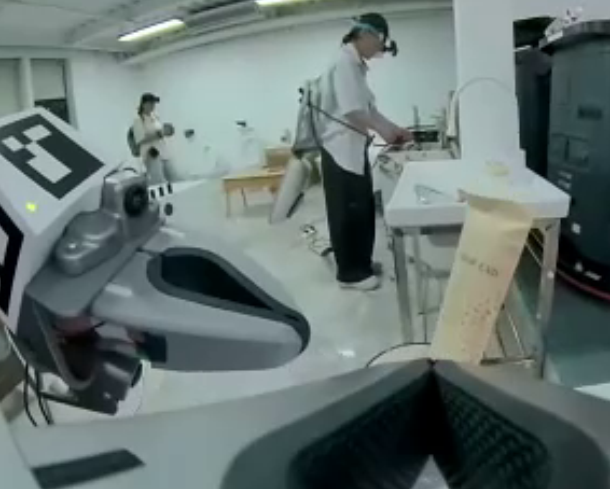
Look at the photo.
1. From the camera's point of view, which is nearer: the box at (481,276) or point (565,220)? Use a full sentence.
Comparing how far the box at (481,276) and point (565,220) are from the camera, the nearer is the box at (481,276).
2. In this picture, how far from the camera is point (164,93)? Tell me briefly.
Along the camera's viewing axis, point (164,93) is 540.4 cm out.
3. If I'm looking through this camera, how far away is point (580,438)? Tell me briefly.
Point (580,438) has a depth from the camera of 5.1 cm.
